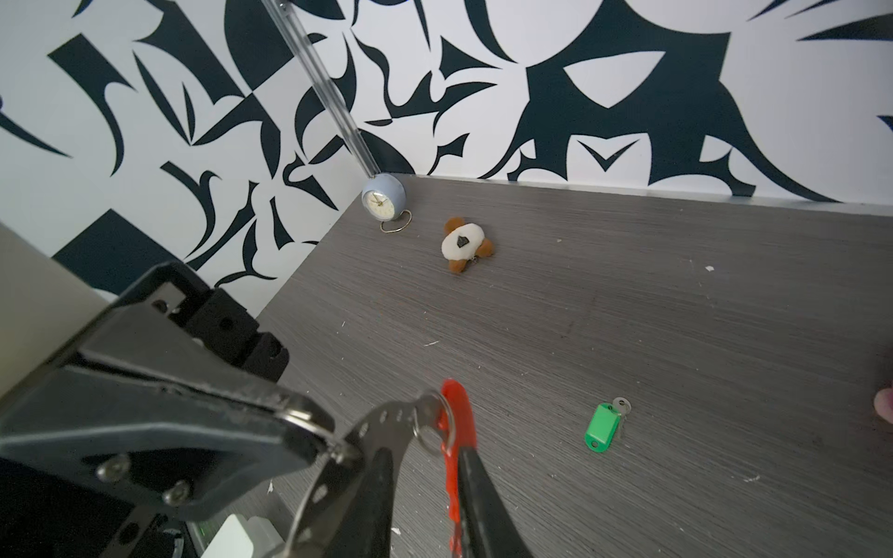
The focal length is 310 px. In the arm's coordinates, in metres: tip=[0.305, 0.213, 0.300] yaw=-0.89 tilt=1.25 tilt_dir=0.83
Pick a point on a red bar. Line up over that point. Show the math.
Red bar: at (462, 435)
Where the gripper would land: (549, 547)
Gap right in the image: about -0.002 m
Gap up in the image: about 0.022 m
Image right, in the arm's axes = (cos(yaw), sin(yaw)) = (cos(-0.89), sin(-0.89)) = (0.629, -0.777)
Image up, in the arm's axes = (-sin(yaw), cos(yaw)) = (0.777, 0.629)
Move = gap right * image right + gap up * image up = -0.002 * (0.629, -0.777) + 0.022 * (0.777, 0.629) = (0.016, 0.015) m
New position = tip + move = (0.305, 0.213) + (0.016, 0.015) = (0.321, 0.228) m
Length of the move = sqrt(0.016^2 + 0.015^2) = 0.022 m
Lined up already (within 0.02 m)? 0.022 >= 0.02, so no
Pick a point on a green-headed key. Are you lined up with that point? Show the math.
Green-headed key: at (601, 428)
Where the gripper would land: (549, 547)
Gap right in the image: about 0.076 m
Gap up in the image: about 0.086 m
Image right, in the arm's axes = (cos(yaw), sin(yaw)) = (cos(-0.89), sin(-0.89)) = (0.629, -0.777)
Image up, in the arm's axes = (-sin(yaw), cos(yaw)) = (0.777, 0.629)
Move = gap right * image right + gap up * image up = 0.076 * (0.629, -0.777) + 0.086 * (0.777, 0.629) = (0.115, -0.005) m
New position = tip + move = (0.305, 0.213) + (0.115, -0.005) = (0.420, 0.208) m
Length of the move = sqrt(0.115^2 + (-0.005)^2) = 0.115 m
Lined up (within 0.02 m)? 0.115 >= 0.02, so no
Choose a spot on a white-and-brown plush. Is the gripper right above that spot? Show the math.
White-and-brown plush: at (464, 244)
Where the gripper would land: (549, 547)
Gap right in the image: about -0.032 m
Gap up in the image: about 0.366 m
Image right, in the arm's axes = (cos(yaw), sin(yaw)) = (cos(-0.89), sin(-0.89)) = (0.629, -0.777)
Image up, in the arm's axes = (-sin(yaw), cos(yaw)) = (0.777, 0.629)
Move = gap right * image right + gap up * image up = -0.032 * (0.629, -0.777) + 0.366 * (0.777, 0.629) = (0.264, 0.255) m
New position = tip + move = (0.305, 0.213) + (0.264, 0.255) = (0.569, 0.468) m
Length of the move = sqrt(0.264^2 + 0.255^2) = 0.367 m
Lined up (within 0.02 m)? 0.367 >= 0.02, so no
